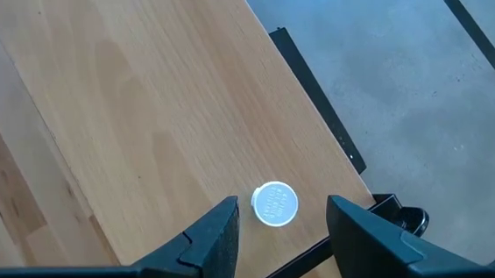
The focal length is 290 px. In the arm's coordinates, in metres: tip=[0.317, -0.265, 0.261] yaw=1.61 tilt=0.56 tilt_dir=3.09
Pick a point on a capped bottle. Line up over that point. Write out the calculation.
Capped bottle: pixel (274, 203)
Where the gripper would land: (273, 208)
Offset right in the image ≈ 0.000 m
Offset up in the image ≈ 0.003 m
Image right, in the arm's axes = (cos(yaw), sin(yaw)) = (cos(1.61), sin(1.61)) = (-0.039, 0.999)
Image up, in the arm's axes = (-sin(yaw), cos(yaw)) = (-0.999, -0.039)
Move = offset right · image right + offset up · image up = 0.000 · (-0.039, 0.999) + 0.003 · (-0.999, -0.039) = (-0.003, 0.000) m
Target = tip + move = (0.317, -0.265) + (-0.003, 0.000) = (0.314, -0.265) m
Distance to move = √((-0.003)² + 0.000²) = 0.003 m
Lined up before moving (within 0.02 m)? 0.003 < 0.02, so yes
